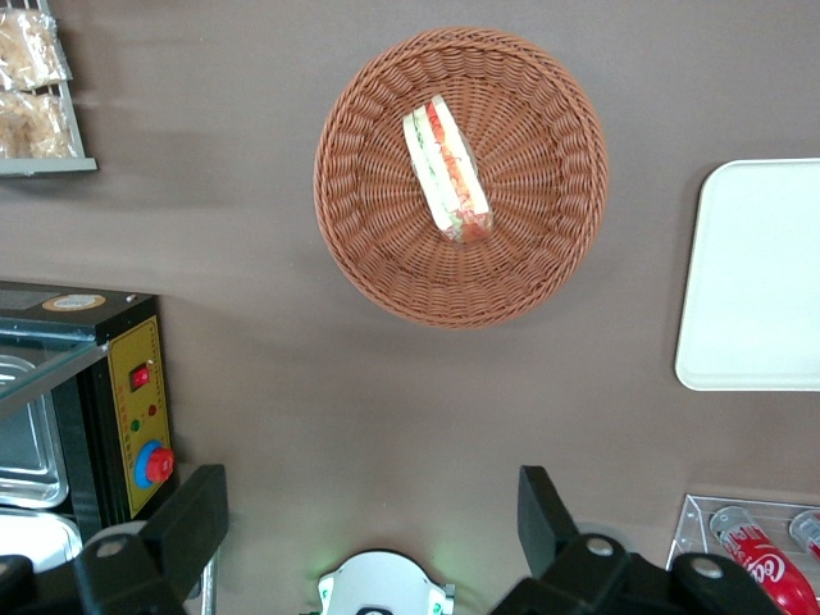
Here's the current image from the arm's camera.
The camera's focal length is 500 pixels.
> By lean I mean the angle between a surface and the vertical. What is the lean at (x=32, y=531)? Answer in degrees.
About 87 degrees.
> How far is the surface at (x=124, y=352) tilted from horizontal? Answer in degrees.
About 90 degrees.
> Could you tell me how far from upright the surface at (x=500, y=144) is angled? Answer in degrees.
About 89 degrees.
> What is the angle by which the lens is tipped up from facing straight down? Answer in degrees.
About 19 degrees.
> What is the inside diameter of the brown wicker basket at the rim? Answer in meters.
About 0.27 meters.
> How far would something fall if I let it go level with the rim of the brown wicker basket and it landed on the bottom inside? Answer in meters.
About 0.05 meters.
